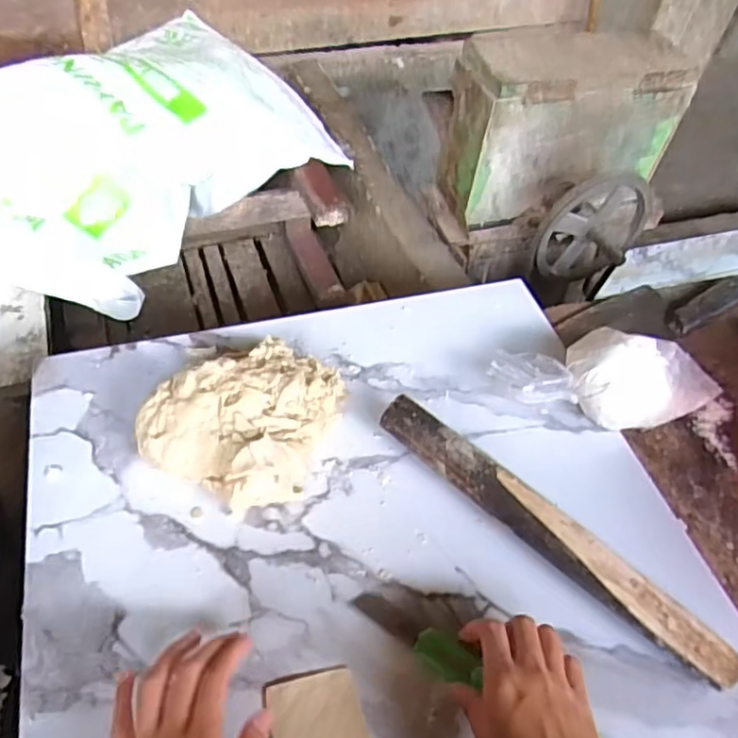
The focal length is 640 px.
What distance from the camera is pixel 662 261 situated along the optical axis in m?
1.913

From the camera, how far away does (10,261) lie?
2.996 feet

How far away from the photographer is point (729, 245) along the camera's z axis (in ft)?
6.624

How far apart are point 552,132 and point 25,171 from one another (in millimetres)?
757

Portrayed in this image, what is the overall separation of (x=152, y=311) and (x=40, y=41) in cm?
62.3

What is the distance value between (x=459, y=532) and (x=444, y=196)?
68.9 centimetres

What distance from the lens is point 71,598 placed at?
455 mm

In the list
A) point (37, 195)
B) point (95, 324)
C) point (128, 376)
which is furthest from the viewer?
point (95, 324)

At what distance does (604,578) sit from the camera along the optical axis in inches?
18.07

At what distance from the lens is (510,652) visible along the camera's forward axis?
1.296ft

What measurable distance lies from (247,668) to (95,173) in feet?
2.486

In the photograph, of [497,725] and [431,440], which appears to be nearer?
[497,725]

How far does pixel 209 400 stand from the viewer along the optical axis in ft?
1.661

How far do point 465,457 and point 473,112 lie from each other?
24.20 inches

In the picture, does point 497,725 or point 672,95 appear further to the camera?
point 672,95

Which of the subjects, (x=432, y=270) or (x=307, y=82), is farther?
(x=307, y=82)

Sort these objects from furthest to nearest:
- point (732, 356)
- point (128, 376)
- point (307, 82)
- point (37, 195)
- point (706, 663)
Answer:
point (307, 82) → point (37, 195) → point (732, 356) → point (128, 376) → point (706, 663)

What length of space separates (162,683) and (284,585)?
112mm

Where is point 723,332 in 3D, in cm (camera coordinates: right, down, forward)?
(37.8, -3.9, 68.5)

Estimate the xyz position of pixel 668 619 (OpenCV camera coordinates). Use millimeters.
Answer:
(207, 173, 445)

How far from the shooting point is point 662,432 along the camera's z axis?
594 mm

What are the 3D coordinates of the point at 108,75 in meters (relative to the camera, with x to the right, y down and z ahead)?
(-0.379, -0.426, 0.934)

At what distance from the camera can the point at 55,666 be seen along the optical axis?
1.392 ft
